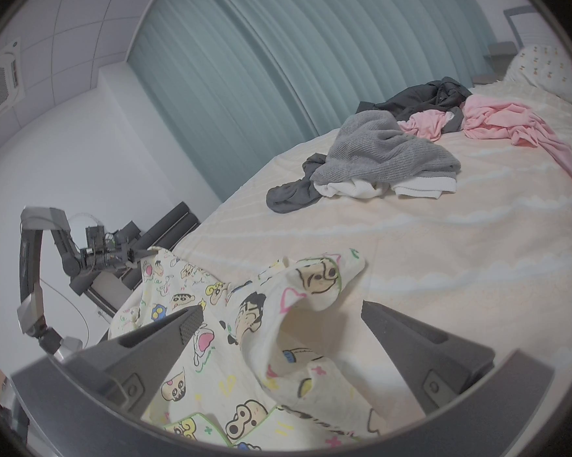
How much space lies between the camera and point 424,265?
4.78 inches

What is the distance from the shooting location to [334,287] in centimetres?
13.2

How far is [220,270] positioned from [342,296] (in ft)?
0.751

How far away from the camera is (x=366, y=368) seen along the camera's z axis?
91 mm

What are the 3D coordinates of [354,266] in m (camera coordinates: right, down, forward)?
(0.063, 0.035, 0.148)

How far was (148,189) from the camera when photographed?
5.301 feet

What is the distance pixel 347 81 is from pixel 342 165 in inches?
45.93

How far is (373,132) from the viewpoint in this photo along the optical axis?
0.707 feet

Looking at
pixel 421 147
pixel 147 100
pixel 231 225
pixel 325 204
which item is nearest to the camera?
pixel 421 147

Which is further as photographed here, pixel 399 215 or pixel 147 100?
pixel 147 100

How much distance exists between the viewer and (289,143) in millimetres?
1414

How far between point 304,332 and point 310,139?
4.752 ft

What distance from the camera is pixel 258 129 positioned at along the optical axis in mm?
1421

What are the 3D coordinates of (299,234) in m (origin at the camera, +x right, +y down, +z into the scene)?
(0.022, 0.010, 0.267)

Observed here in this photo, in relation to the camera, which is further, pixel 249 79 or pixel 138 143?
pixel 138 143

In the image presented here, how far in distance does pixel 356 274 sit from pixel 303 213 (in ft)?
0.589

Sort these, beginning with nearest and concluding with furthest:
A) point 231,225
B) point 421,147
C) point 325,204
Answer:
point 421,147
point 325,204
point 231,225

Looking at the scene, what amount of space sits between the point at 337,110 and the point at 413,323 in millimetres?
1391

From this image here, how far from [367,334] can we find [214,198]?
2.501 metres

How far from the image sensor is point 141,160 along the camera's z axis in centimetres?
150.9

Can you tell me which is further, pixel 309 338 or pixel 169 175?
pixel 169 175

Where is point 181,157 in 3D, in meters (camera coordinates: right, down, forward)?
(-1.371, -0.936, 1.879)

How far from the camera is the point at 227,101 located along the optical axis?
4.289 ft
